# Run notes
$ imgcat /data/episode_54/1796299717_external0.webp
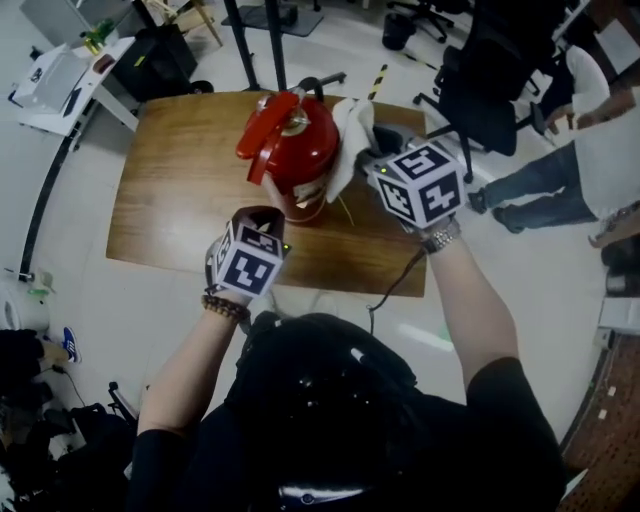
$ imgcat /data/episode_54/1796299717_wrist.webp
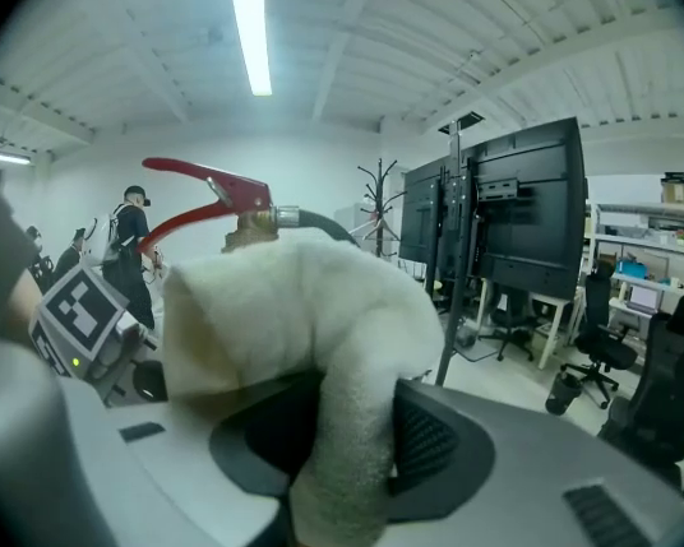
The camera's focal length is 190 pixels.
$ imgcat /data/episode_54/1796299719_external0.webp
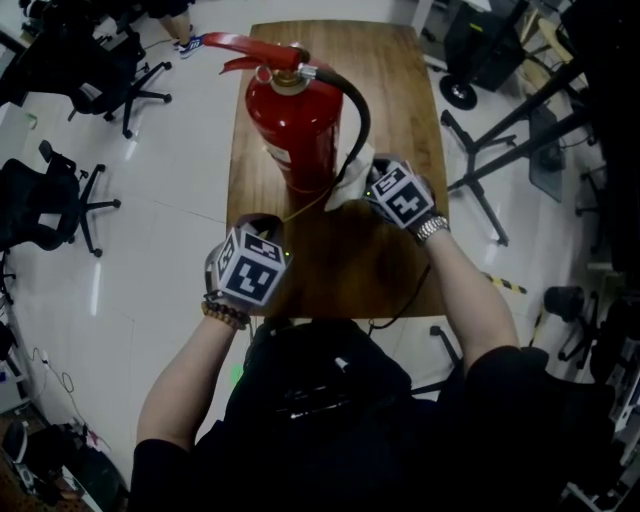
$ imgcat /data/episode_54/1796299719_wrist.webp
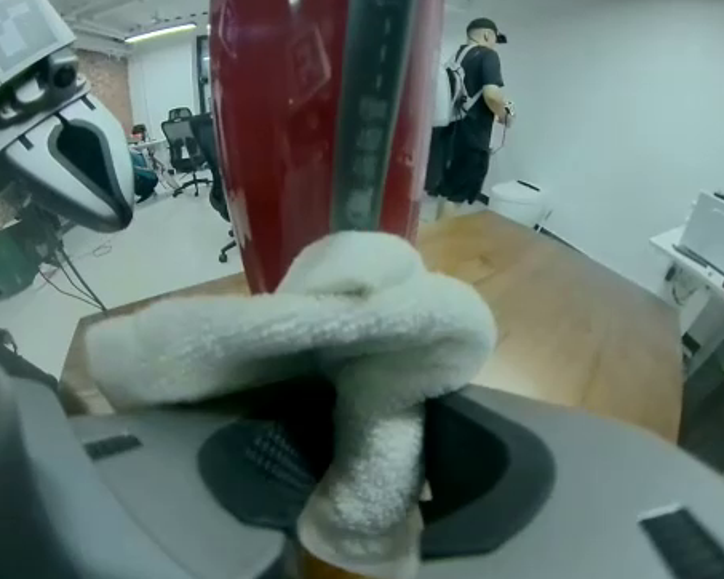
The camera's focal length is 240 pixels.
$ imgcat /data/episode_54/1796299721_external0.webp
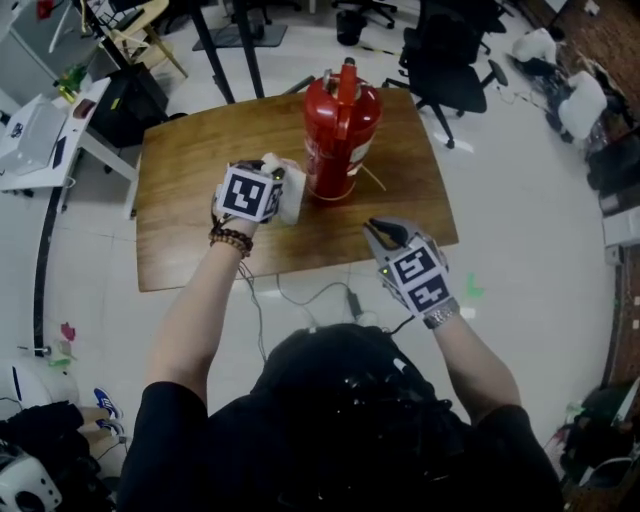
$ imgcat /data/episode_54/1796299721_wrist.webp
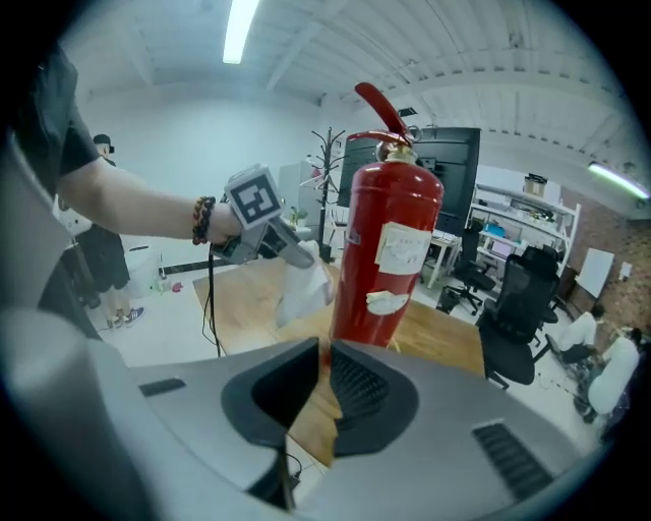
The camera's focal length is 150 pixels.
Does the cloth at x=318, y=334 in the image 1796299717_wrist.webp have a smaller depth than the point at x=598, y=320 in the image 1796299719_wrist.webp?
yes
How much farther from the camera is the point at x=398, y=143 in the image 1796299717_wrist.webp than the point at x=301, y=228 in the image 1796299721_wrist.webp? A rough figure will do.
75 cm
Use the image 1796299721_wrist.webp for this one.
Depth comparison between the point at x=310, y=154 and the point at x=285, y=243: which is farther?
the point at x=310, y=154
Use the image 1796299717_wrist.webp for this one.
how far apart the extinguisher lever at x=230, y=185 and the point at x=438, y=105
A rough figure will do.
288 cm
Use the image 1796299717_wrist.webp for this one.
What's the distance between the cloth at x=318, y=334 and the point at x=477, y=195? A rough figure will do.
94 cm
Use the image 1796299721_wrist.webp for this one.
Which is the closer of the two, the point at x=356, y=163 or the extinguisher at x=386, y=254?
the extinguisher at x=386, y=254
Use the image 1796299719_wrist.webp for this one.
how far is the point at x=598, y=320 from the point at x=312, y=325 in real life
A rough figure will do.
48 cm
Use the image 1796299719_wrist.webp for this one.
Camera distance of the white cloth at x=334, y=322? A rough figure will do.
7 cm
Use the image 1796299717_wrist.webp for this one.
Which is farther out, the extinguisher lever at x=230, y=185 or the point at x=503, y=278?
the point at x=503, y=278
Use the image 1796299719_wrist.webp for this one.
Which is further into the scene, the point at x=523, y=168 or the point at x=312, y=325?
the point at x=523, y=168
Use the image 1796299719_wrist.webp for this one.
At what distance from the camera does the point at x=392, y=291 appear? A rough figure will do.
7 cm
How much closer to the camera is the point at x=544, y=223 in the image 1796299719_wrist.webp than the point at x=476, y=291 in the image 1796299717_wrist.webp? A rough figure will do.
59 cm
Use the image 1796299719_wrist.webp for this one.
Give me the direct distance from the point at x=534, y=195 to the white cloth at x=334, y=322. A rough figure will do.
252 cm
